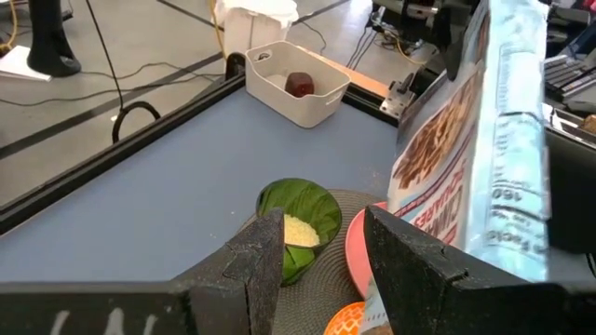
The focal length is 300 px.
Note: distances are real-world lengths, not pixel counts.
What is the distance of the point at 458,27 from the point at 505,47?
15.5 centimetres

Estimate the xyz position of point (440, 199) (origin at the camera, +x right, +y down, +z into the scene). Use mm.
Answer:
(103, 22, 220)

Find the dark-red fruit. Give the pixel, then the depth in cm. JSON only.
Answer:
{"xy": [300, 86], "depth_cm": 62.8}

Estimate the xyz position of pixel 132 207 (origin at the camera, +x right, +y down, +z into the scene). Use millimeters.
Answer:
(-221, 50, 395)

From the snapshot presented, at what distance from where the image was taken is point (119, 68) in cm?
203.0

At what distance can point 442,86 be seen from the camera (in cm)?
34.8

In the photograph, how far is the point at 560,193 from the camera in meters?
0.463

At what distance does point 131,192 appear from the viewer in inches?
16.24

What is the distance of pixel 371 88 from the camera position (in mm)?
776

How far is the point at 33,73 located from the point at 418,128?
2.298m

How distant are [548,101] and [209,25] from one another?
107.51 inches

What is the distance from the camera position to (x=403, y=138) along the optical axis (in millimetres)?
403

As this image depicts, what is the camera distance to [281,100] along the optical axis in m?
0.604

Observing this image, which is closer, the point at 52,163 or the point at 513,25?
the point at 513,25

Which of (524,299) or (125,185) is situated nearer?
(524,299)

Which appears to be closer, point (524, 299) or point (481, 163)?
point (524, 299)

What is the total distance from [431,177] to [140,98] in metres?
1.995

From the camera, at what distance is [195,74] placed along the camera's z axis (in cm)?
217.2
